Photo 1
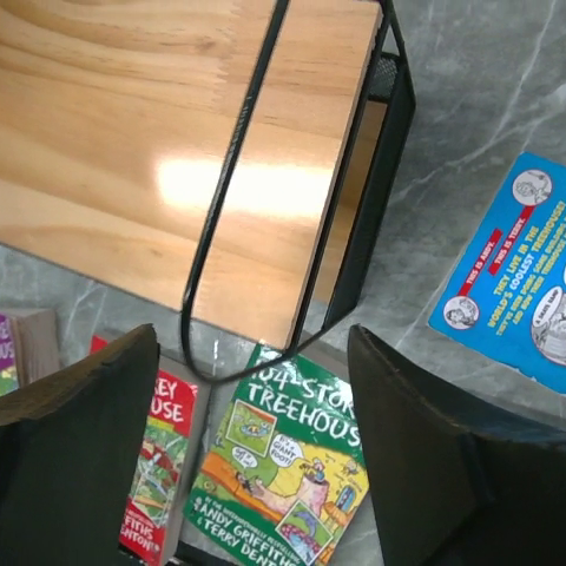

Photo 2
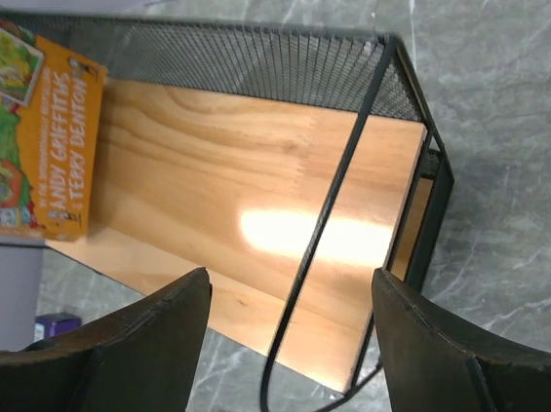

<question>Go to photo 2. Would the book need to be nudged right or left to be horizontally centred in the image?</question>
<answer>Right</answer>
